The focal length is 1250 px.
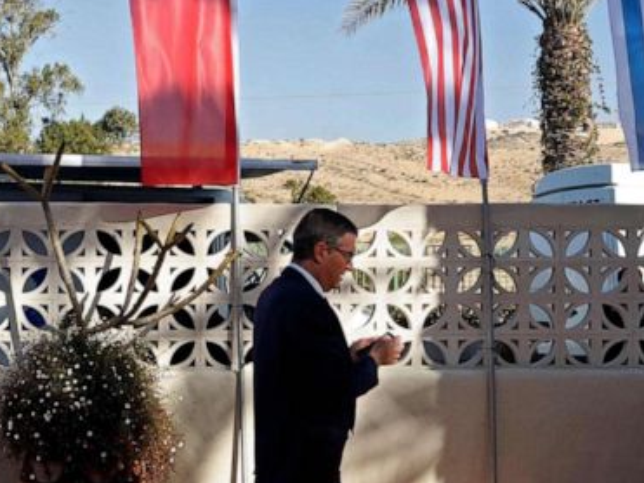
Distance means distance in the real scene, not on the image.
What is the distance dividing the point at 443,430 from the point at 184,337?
61.7 inches

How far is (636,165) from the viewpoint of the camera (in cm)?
751

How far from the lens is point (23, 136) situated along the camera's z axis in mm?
35541

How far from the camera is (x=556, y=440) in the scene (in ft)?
24.3

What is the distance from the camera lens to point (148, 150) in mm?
6700

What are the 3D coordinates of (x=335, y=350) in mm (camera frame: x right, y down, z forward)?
(46, 413, 4847)

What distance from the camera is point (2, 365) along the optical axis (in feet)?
21.9

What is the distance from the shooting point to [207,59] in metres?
6.80

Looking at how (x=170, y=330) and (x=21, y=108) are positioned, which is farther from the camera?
(x=21, y=108)

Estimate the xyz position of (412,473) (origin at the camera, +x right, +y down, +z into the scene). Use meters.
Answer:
(0.49, 1.30, 7.25)

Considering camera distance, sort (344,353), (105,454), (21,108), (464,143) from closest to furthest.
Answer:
(344,353) < (105,454) < (464,143) < (21,108)

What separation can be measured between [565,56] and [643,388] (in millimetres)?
13567

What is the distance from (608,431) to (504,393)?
64 centimetres

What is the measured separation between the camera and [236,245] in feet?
22.5

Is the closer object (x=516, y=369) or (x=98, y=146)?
(x=516, y=369)

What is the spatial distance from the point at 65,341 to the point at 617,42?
11.8ft

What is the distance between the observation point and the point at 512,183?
57.8 meters

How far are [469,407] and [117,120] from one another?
125 ft

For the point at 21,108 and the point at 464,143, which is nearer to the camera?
the point at 464,143

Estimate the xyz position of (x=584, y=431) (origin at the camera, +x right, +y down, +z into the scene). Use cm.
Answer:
(146, 108, 746)

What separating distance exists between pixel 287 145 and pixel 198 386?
212 ft

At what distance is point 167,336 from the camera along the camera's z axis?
6889 mm

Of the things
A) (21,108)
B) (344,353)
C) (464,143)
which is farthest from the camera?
(21,108)
